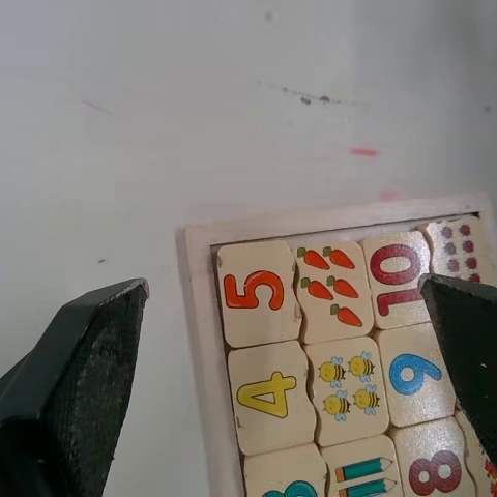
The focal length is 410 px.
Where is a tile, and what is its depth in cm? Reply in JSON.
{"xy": [262, 313], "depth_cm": 14.6}
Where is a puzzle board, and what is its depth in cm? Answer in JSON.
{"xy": [320, 368], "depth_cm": 14.6}
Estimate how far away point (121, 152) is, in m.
0.149
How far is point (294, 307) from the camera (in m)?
0.148
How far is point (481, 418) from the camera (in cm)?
7.8
